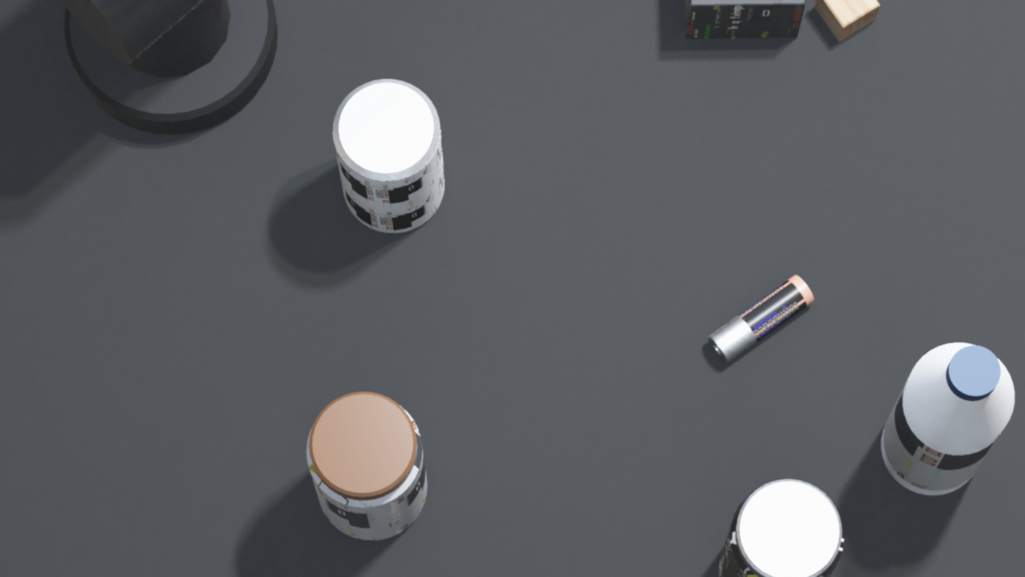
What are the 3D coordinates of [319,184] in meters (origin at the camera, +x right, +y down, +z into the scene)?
(-0.126, -0.068, 2.061)

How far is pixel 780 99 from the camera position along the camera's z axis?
6.809 ft

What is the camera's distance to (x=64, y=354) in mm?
2031

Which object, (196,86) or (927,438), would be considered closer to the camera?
(927,438)

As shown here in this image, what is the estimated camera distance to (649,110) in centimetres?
207.4

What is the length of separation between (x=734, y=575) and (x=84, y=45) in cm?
54.6

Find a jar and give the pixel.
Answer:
[783, 533]

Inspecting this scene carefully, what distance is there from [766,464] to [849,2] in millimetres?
308

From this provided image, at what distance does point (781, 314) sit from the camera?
201.7 cm

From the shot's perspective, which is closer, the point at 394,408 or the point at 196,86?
the point at 394,408

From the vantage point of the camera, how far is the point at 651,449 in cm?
201.4

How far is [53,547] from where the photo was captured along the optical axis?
6.555ft

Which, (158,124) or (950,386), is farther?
(158,124)

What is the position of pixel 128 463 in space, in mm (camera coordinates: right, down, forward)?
(-244, 111, 2012)

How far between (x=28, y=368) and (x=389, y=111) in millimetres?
296

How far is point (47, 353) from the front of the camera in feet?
6.665

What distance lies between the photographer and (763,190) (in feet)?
6.755

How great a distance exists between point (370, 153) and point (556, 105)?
0.601 feet
